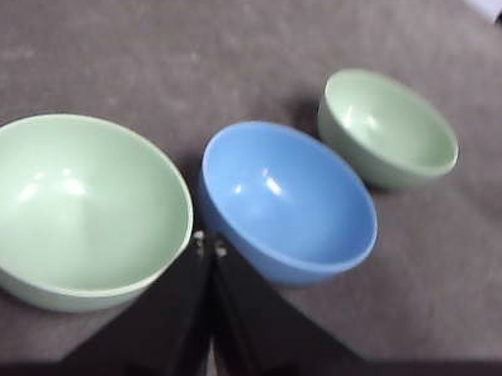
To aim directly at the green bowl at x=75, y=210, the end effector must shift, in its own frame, down.
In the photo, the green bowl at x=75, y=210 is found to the left of the gripper.
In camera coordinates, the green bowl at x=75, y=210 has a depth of 0.398 metres.
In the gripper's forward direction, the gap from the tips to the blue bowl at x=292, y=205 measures 0.309 metres.
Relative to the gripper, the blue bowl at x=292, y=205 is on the right.
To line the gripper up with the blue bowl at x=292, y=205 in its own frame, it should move 0.068 metres to the right and 0.148 metres down.
